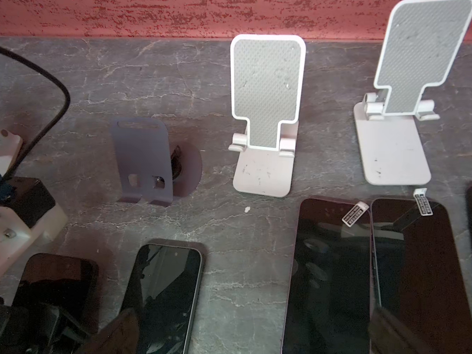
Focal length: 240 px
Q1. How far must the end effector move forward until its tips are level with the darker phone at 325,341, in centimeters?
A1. Close to 6.3 centimeters.

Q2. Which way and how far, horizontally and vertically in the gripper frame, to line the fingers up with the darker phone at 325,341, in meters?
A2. Shift 0.063 meters right and 0.107 meters down.

